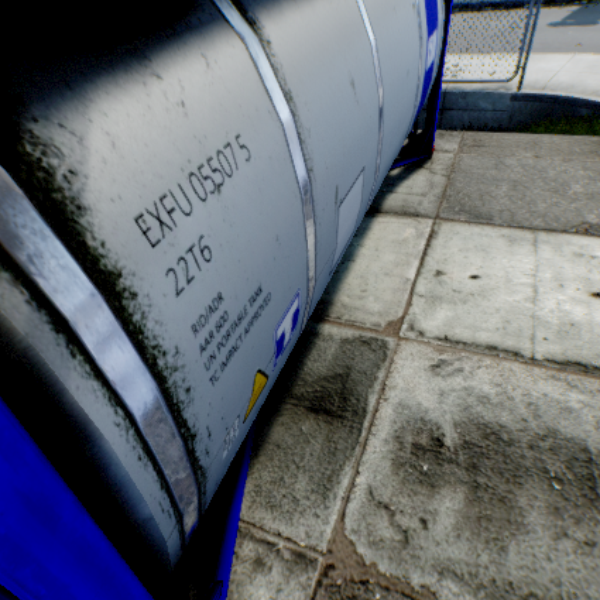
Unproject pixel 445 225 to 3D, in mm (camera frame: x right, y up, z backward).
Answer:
(1635, 845, -5326)

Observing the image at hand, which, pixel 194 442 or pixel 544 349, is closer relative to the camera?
pixel 194 442

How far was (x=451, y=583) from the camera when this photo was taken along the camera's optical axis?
8.05 ft

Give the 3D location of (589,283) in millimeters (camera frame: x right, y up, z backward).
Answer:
(2635, 147, -4370)

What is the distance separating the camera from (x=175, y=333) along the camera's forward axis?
1.35 m

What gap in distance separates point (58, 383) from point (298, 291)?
1456mm

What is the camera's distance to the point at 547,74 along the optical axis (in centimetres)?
954

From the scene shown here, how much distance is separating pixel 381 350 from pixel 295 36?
245cm

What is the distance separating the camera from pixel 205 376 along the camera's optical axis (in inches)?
60.5

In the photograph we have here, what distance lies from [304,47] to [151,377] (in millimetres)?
1797

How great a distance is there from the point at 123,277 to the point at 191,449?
2.26ft

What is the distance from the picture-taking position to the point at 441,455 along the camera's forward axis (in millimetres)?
3055

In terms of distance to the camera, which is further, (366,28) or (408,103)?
(408,103)

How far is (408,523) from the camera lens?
2.71m

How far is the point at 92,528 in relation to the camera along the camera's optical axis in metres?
1.06

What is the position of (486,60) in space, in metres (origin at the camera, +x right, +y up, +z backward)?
(4.17, 5.42, -10.77)

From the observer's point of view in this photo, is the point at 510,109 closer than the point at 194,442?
No

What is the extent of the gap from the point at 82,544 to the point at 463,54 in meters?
13.9

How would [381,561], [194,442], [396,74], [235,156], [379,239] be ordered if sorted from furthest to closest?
[379,239]
[396,74]
[381,561]
[235,156]
[194,442]

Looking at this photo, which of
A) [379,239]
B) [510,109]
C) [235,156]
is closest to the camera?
[235,156]

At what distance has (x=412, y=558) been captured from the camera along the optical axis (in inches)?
101

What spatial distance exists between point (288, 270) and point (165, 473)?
3.50 feet

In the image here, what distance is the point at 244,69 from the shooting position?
1.78 m
